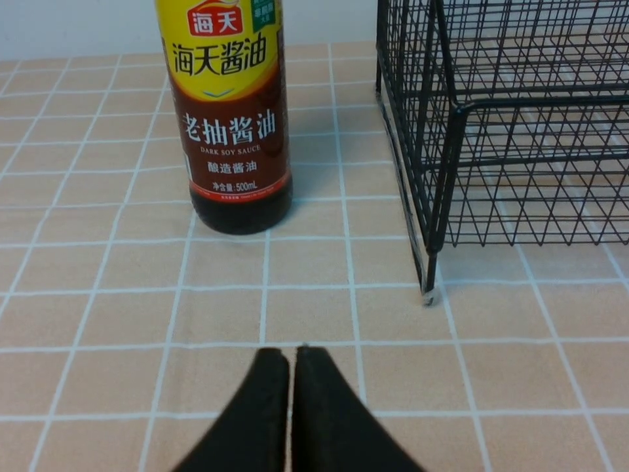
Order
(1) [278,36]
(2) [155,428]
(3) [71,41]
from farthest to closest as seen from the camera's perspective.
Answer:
(3) [71,41] → (1) [278,36] → (2) [155,428]

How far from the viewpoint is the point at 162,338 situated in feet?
1.00

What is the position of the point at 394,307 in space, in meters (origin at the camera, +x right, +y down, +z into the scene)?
(0.043, 0.038, 0.321)

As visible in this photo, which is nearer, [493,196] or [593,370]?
[593,370]

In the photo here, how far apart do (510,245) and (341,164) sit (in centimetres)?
12.8

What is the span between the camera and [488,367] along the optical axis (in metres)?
0.29

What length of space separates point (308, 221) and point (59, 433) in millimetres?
187

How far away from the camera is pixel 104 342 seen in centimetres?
30.3

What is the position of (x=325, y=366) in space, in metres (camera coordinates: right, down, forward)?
(0.002, 0.023, 0.105)

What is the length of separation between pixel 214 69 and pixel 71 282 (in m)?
0.15

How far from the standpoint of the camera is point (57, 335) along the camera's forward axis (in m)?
0.30

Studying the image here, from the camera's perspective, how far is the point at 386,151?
432mm

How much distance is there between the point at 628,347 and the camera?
303 mm

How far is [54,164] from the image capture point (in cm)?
42.4

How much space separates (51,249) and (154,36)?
0.28m

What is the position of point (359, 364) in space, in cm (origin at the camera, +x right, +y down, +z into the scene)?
(2.2, 6.4, 29.3)

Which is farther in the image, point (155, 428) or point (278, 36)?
point (278, 36)

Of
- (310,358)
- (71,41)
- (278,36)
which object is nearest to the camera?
(310,358)

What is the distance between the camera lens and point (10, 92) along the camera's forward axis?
506 mm

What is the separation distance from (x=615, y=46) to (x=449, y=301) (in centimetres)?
35.8

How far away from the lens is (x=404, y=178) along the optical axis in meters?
0.39

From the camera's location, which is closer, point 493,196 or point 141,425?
point 141,425

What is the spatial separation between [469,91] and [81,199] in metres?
0.29
